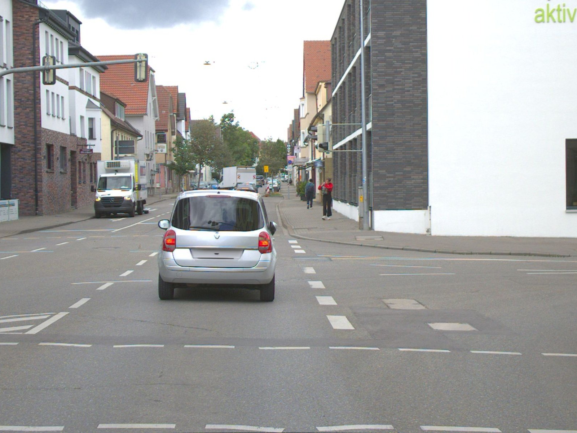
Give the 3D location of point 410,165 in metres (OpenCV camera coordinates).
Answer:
(3.88, -1.62, 39.43)

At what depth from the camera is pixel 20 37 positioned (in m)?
60.3

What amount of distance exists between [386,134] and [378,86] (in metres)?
3.91

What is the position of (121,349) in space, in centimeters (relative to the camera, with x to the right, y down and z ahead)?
(-166, 131, 1224)

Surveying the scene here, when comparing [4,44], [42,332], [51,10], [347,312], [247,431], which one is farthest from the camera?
[51,10]

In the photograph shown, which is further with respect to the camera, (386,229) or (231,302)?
(386,229)

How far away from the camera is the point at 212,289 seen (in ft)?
56.0

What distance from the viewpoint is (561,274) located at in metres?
24.0

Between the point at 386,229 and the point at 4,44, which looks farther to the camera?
the point at 4,44

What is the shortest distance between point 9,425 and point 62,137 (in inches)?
2227

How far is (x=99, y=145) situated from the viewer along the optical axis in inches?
3055

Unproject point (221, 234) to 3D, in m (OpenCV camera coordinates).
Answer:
(-0.90, 0.24, 16.62)

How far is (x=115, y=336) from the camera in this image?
43.5 ft

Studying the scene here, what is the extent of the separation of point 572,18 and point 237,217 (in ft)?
82.4

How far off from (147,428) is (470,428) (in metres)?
2.15

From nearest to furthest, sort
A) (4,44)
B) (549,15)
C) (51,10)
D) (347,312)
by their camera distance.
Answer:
1. (347,312)
2. (549,15)
3. (4,44)
4. (51,10)

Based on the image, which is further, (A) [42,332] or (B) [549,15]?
(B) [549,15]

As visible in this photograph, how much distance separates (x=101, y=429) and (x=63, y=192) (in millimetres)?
56358

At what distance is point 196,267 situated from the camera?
653 inches

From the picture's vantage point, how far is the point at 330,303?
17579 millimetres

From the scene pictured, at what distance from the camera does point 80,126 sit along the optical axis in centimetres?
6975

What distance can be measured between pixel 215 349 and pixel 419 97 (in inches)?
1101

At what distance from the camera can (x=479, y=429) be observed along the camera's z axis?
8210mm
